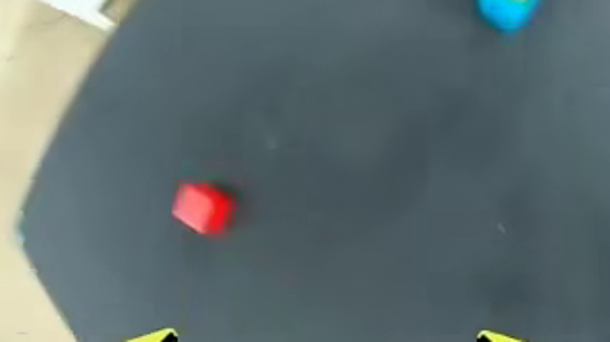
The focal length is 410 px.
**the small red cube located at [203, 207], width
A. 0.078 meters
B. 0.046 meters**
B.

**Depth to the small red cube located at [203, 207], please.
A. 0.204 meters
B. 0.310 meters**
B.

